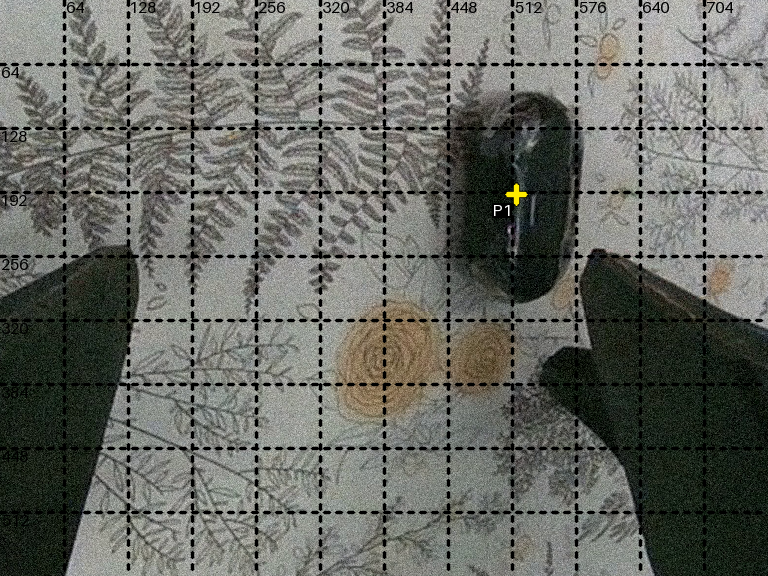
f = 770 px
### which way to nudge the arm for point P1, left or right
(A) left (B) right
B

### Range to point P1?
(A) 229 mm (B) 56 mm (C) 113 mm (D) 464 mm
A

